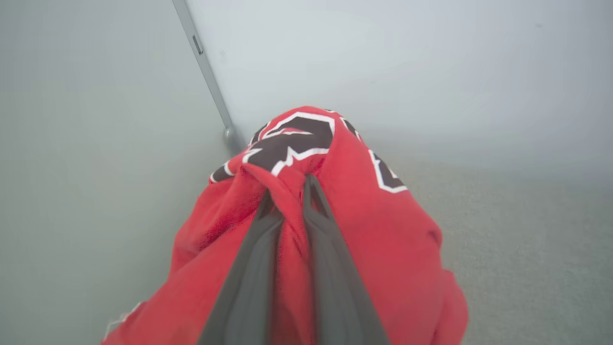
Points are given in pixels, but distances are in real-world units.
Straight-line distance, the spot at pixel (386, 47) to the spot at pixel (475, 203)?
about 27.5 cm

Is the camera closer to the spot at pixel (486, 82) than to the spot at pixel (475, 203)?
no

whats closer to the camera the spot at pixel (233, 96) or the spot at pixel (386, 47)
the spot at pixel (386, 47)

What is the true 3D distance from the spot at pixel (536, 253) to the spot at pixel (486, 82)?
about 26.3 cm

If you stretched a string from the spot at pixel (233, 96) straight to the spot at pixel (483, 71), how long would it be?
about 50.0 cm

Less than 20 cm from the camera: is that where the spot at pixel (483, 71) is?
no

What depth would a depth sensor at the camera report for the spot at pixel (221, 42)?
about 47.5 cm

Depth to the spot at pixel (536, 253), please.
about 26.2 cm

